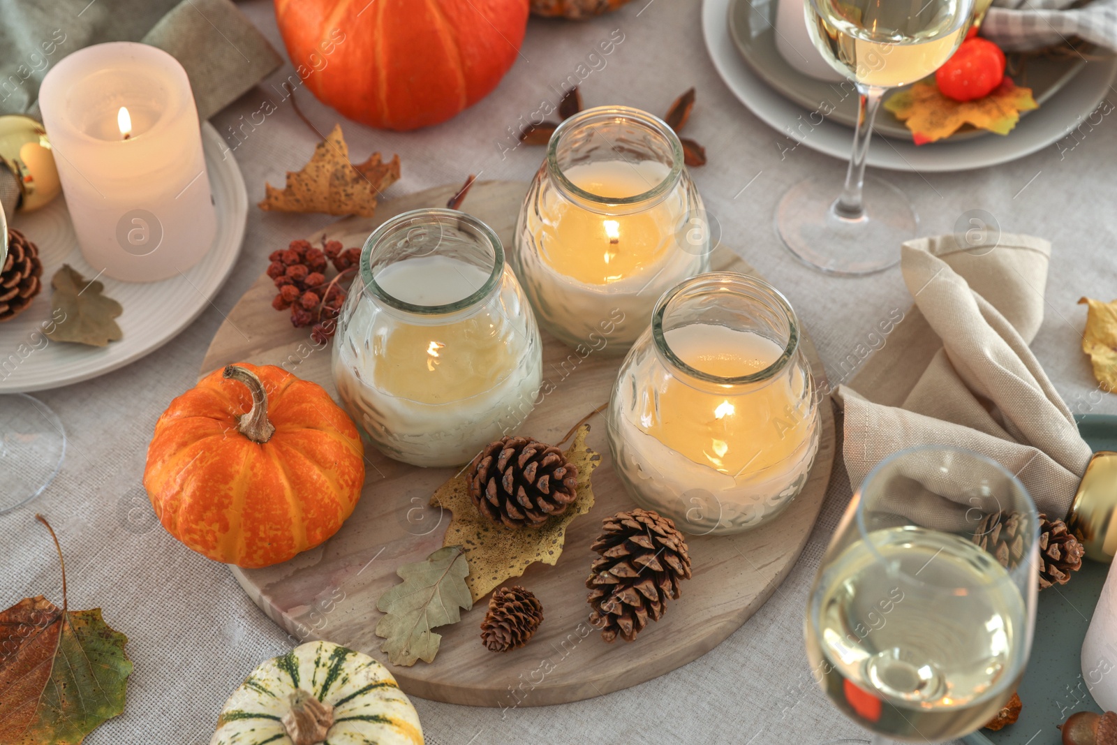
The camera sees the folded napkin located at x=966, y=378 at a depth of seventy centimetres.
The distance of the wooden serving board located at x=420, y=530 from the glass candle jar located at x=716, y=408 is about thirteen centimetres.
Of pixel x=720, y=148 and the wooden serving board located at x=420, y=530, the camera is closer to the wooden serving board located at x=420, y=530.
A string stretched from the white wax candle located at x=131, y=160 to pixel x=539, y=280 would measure nineteen centimetres.
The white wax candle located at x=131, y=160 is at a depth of seventy-one centimetres.
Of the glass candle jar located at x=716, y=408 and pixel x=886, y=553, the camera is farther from the glass candle jar located at x=716, y=408.
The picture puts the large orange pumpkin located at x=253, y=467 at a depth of sixty-three centimetres.
